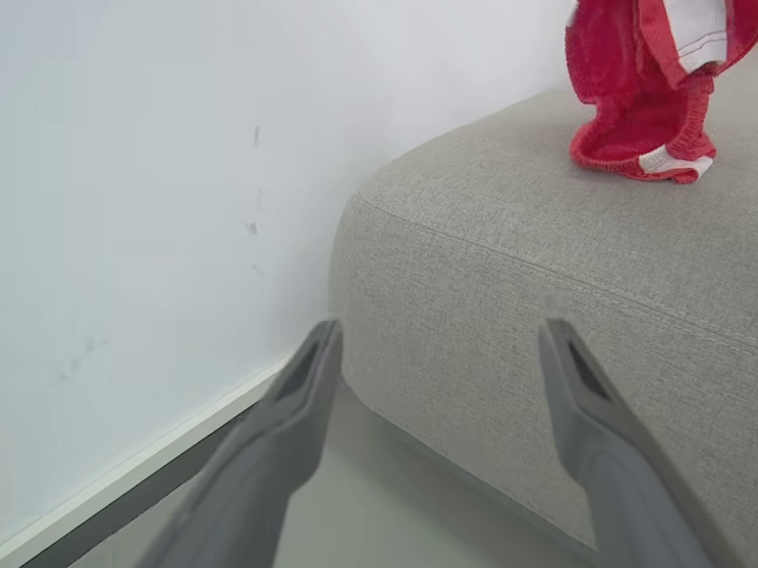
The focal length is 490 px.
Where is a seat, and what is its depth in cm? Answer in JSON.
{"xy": [755, 286], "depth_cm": 29.3}
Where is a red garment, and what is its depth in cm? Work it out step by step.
Location: (652, 61)
Endpoints: (568, 22), (721, 72)
Size in the image = √((721 − 568)² + (72 − 22)²) = 161 px
Actual size ≈ 10.3 cm
Distance = focal length × actual size / size in the image = 490 × 10.3 / 161 = 31.3 cm
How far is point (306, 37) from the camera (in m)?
0.489
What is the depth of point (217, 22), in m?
0.418
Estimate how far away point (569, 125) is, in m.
0.467
